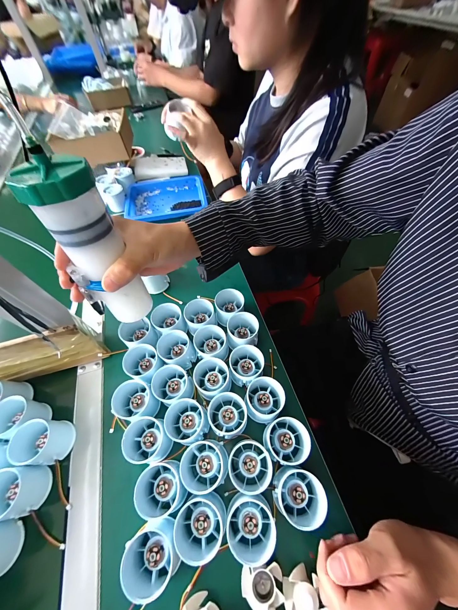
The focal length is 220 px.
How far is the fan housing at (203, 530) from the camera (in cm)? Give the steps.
Edges: (206, 494), (193, 566)
Physical size ≈ 8.4 cm
Size in the image = √((206 - 193)² + (566 - 494)²) = 73 px
Depth = focal length · physical size / size in the image = 220 · 8.4 / 73 = 25.3 cm
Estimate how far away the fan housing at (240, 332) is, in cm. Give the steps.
Edges: (242, 311), (242, 345)
Physical size ≈ 5.8 cm
Size in the image = 345 - 311 = 34 px
Depth = focal length · physical size / size in the image = 220 · 5.8 / 34 = 37.5 cm
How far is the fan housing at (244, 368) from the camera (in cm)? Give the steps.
Edges: (246, 344), (246, 386)
Physical size ≈ 6.6 cm
Size in the image = 386 - 344 = 42 px
Depth = focal length · physical size / size in the image = 220 · 6.6 / 42 = 34.6 cm
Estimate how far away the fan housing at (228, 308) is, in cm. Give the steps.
Edges: (226, 288), (225, 326)
Physical size ≈ 6.9 cm
Size in the image = √((226 - 225)² + (326 - 288)²) = 38 px
Depth = focal length · physical size / size in the image = 220 · 6.9 / 38 = 39.9 cm
